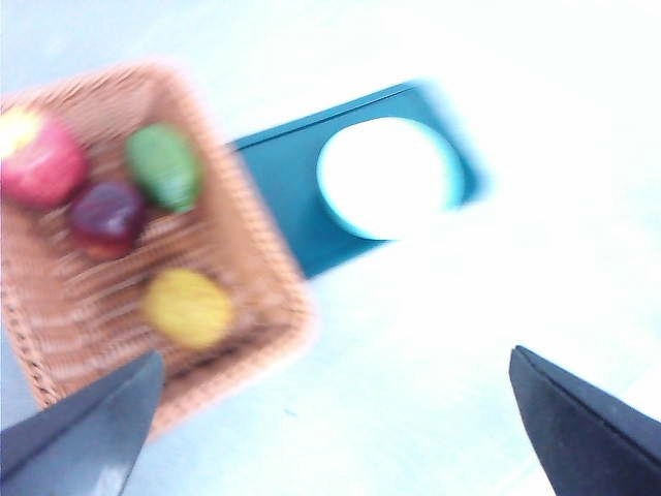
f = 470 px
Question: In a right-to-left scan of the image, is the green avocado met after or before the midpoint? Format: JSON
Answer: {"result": "after"}

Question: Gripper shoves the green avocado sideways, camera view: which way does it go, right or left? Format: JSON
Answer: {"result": "left"}

